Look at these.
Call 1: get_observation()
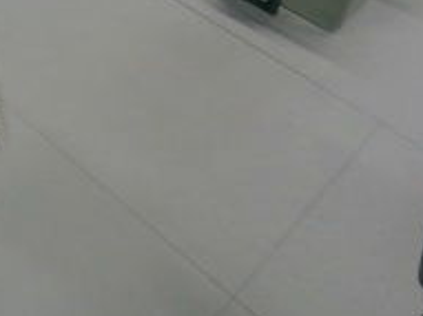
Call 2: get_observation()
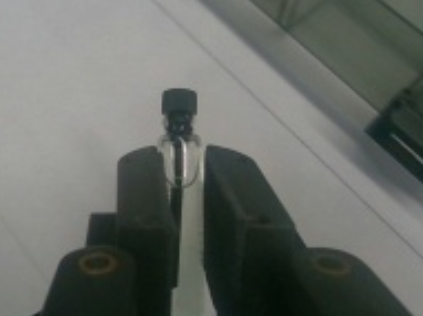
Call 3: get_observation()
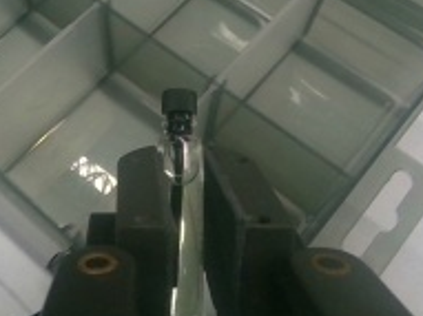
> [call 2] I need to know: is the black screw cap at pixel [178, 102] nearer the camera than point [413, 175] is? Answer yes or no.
Yes
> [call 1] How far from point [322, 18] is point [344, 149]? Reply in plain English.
About 6.1 cm.
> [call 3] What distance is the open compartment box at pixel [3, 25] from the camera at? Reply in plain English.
19.1 cm or so.
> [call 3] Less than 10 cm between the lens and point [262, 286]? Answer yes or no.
Yes
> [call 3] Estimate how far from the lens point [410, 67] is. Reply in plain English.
About 20.8 cm from the camera.
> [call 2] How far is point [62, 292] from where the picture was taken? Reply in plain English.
I'd say 6.1 cm.
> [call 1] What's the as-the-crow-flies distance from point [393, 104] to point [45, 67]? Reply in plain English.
I get 14.6 cm.
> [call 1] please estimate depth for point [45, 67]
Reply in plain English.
I'd estimate 20.5 cm.
